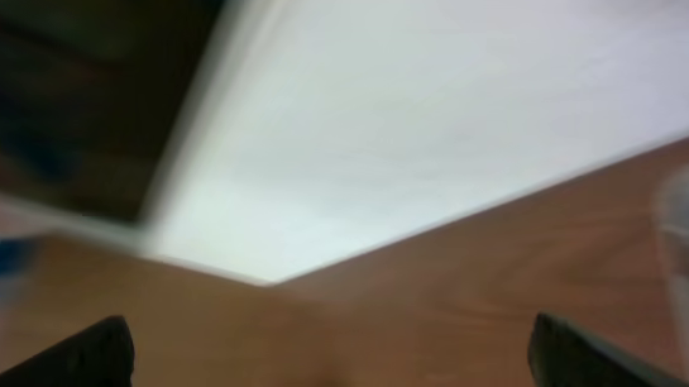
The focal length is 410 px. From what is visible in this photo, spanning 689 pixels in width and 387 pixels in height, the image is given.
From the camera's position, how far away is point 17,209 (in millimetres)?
936

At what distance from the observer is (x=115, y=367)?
0.09 metres

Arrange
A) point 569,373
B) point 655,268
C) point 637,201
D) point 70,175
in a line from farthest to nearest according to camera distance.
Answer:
point 70,175 → point 637,201 → point 655,268 → point 569,373

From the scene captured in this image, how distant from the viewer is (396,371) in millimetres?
587

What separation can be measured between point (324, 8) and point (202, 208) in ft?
1.57

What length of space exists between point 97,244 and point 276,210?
2.070 ft

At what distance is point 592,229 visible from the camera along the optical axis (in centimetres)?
41.3

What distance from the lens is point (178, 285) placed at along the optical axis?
1068 millimetres

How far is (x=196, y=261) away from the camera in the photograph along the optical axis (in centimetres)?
102.2

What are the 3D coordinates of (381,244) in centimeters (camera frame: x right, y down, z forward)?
(6.3, 9.0, 72.1)

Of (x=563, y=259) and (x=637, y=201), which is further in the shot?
(x=563, y=259)

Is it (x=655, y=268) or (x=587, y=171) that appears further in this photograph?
(x=587, y=171)

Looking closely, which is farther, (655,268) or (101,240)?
(101,240)

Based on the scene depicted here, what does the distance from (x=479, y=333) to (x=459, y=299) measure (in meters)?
0.05

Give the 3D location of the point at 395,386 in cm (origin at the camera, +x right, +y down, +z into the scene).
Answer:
(7.1, 27.2, 57.9)

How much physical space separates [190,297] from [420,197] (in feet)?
2.57

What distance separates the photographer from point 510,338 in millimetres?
450

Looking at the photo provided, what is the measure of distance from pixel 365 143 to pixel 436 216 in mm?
203

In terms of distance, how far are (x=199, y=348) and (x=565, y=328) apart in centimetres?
111.7

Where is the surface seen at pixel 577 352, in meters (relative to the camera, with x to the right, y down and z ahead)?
(0.045, 0.031, 0.081)

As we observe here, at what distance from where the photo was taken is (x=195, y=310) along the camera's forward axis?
1072 millimetres

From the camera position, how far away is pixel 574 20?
11.22 inches

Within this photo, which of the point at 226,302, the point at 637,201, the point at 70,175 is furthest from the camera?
the point at 226,302
